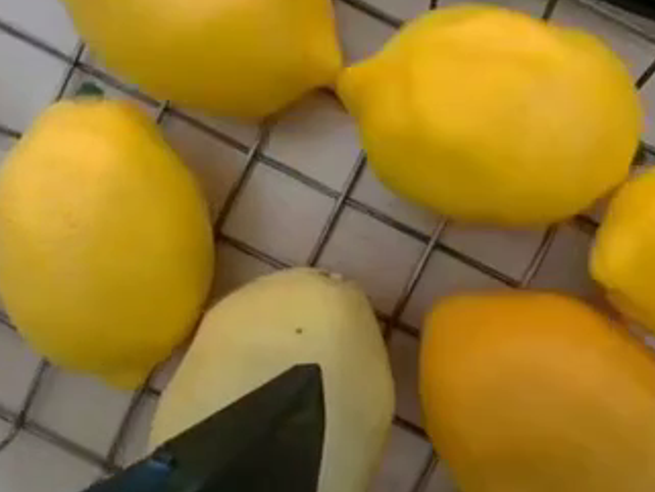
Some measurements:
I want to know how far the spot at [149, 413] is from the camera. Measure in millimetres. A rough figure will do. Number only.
198
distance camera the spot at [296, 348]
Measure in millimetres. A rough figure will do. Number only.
144
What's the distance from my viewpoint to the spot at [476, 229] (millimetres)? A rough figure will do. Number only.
182
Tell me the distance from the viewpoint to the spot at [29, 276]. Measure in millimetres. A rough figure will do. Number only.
160
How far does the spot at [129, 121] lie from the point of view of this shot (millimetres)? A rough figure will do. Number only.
168
